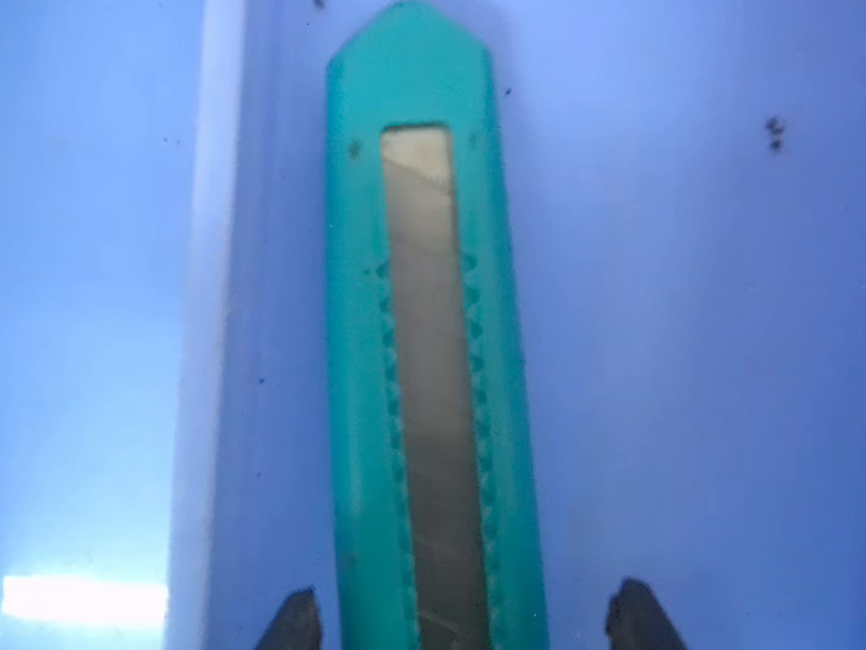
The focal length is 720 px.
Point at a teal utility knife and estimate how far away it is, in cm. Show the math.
Pixel: (440, 565)
Edge pixels: (333, 440), (528, 439)
Apparent size = sqrt((528 - 333)**2 + (440 - 439)**2) = 195 px
Real size ~ 2.6 cm
Depth = focal length * real size / apparent size = 720 * 2.6 / 195 = 9.6 cm
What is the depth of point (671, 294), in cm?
11.4
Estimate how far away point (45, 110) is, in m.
0.17
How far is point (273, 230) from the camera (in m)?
0.10
